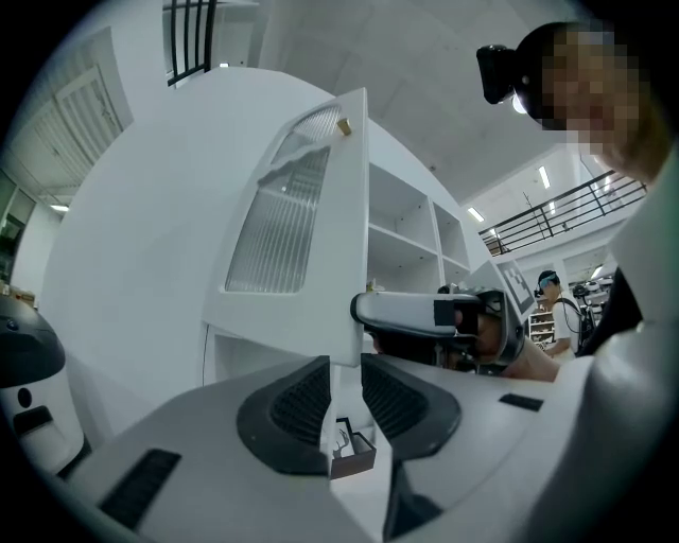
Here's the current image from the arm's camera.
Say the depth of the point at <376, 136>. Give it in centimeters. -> Around 115.2 cm.
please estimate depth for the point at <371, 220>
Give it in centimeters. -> It's 80.0 cm away.
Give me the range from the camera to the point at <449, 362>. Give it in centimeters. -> 13.7 cm.
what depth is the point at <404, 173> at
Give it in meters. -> 1.139 m.
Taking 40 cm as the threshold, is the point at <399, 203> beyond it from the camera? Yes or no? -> yes
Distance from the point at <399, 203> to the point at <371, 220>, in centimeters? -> Somewhere around 16.5 cm.
